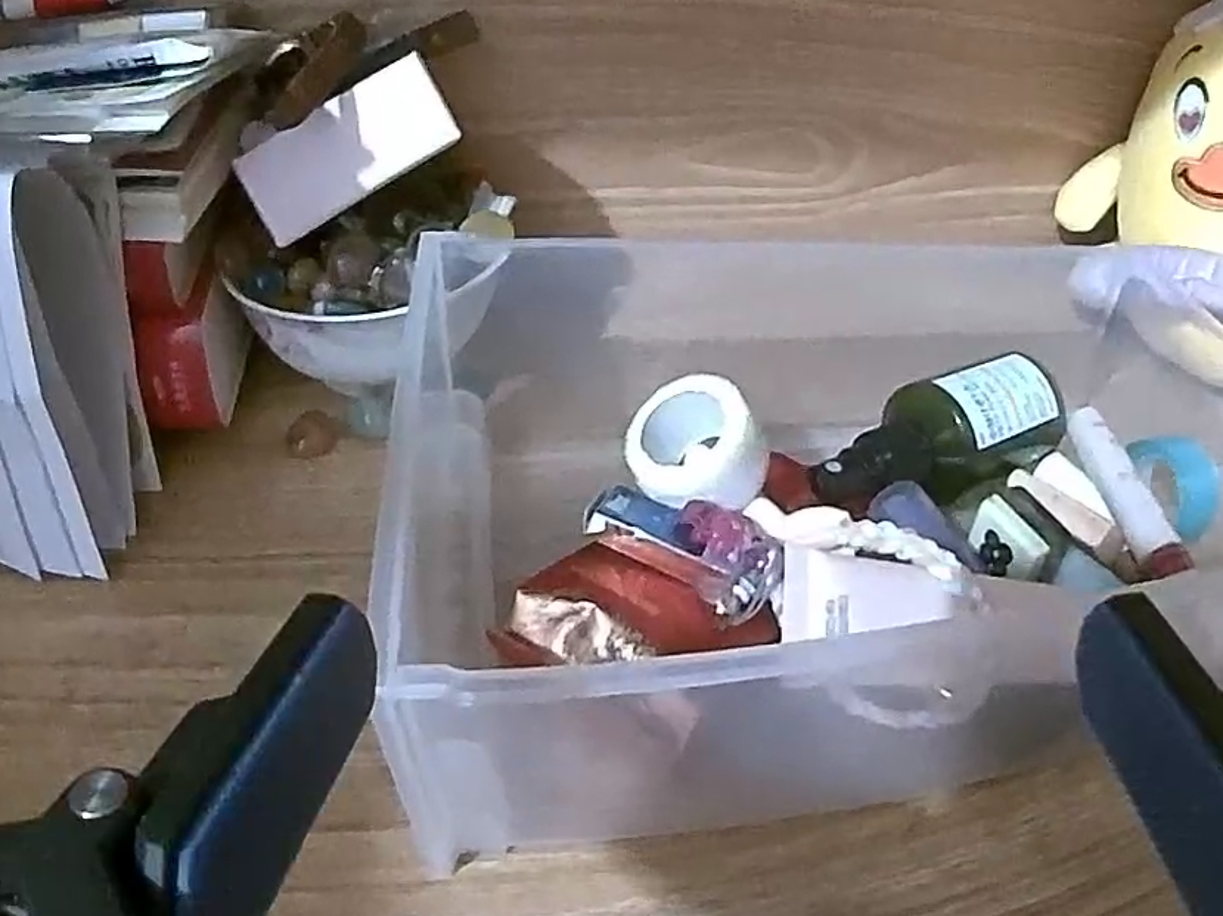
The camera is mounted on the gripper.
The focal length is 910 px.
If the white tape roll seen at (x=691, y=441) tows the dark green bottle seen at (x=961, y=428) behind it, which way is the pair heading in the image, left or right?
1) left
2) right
1)
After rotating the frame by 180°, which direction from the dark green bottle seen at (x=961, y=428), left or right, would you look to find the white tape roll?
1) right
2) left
1)
